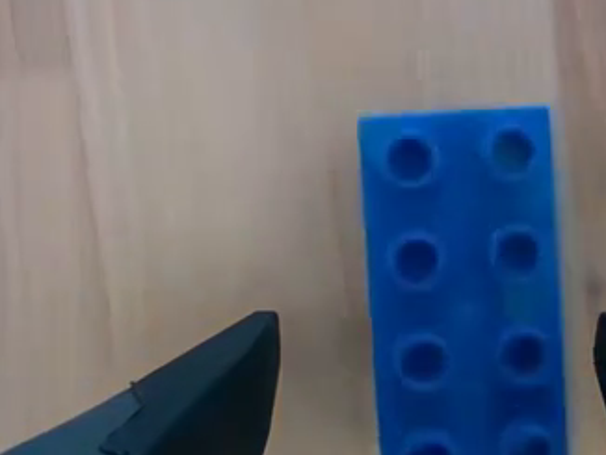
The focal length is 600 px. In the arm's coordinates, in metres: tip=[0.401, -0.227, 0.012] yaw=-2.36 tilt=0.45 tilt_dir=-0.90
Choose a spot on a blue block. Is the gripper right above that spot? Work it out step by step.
Blue block: at (469, 299)
Spot straight below the gripper: (433, 346)
Error right in the image ≈ 0.004 m
Error up in the image ≈ 0.009 m
Image right, in the arm's axes = (cos(yaw), sin(yaw)) = (cos(-2.36), sin(-2.36)) = (-0.710, -0.704)
Image up, in the arm's axes = (-sin(yaw), cos(yaw)) = (0.704, -0.710)
Move = error right · image right + error up · image up = 0.004 · (-0.710, -0.704) + 0.009 · (0.704, -0.710) = (0.003, -0.009) m
New position = tip + move = (0.401, -0.227) + (0.003, -0.009) = (0.404, -0.236) m
Distance to move = √(0.003² + (-0.009)²) = 0.009 m
Lined up (within 0.02 m)? 0.009 < 0.02, so yes
